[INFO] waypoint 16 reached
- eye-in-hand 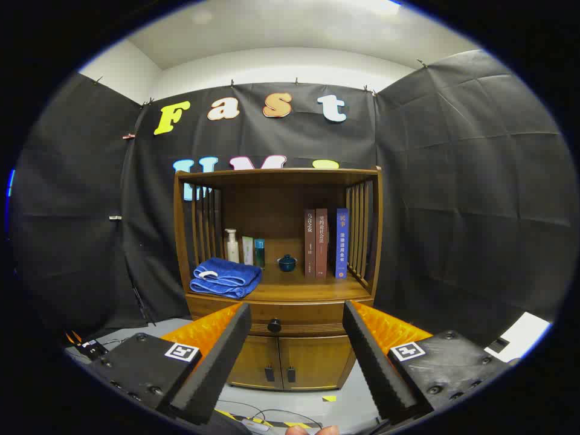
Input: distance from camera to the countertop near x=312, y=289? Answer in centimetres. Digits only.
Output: 56.1
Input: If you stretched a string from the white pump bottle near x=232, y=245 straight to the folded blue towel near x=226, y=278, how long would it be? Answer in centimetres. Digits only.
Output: 22.0
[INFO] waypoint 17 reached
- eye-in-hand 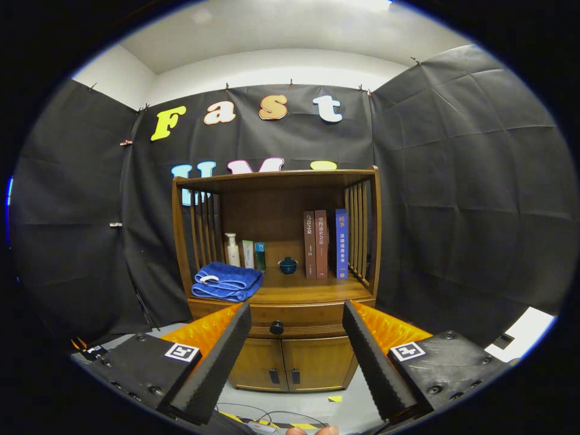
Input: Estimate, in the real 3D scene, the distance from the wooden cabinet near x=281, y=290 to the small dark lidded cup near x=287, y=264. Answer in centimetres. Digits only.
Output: 15.3
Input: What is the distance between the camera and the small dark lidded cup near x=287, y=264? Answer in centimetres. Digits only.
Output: 71.6
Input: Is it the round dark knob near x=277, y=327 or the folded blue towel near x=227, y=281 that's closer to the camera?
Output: round dark knob
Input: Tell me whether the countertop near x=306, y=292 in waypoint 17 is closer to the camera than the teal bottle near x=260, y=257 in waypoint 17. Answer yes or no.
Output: Yes
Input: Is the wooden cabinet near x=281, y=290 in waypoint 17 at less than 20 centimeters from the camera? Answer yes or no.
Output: No
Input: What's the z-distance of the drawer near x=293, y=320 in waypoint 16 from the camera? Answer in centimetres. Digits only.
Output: 47.5
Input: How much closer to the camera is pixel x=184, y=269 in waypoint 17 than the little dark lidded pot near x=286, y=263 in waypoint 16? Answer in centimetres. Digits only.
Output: 22.1
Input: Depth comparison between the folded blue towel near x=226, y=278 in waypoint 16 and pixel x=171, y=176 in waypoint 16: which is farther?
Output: pixel x=171, y=176 in waypoint 16
